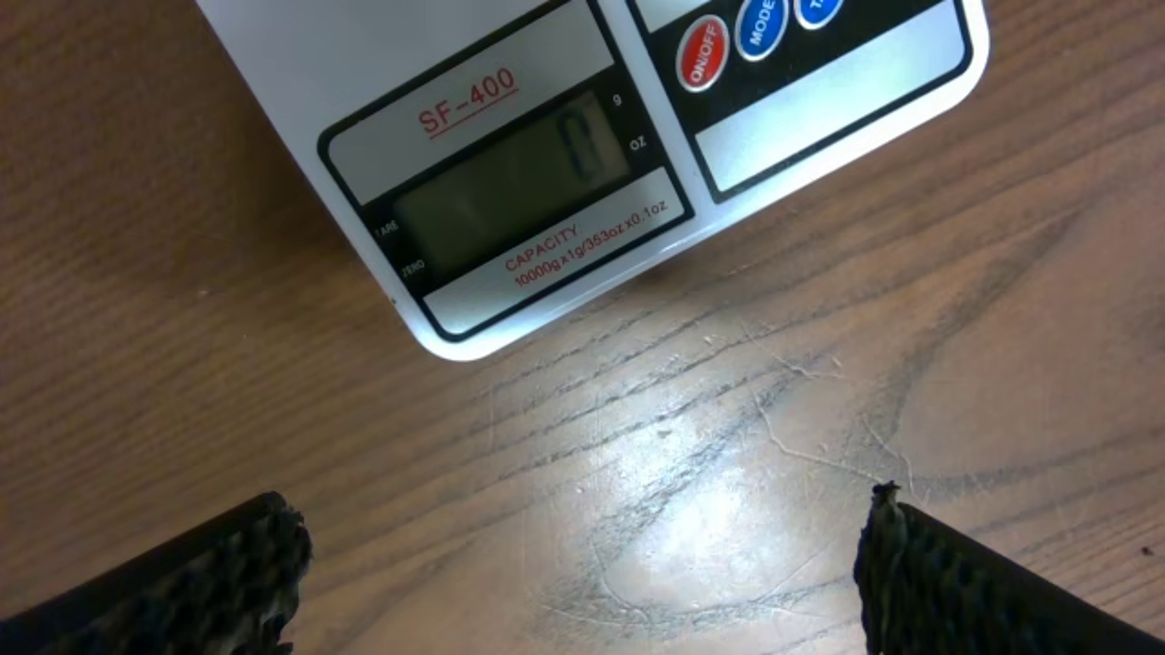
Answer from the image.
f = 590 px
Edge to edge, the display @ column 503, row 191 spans 2.1 centimetres.
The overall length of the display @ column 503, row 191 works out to 5.1 centimetres.
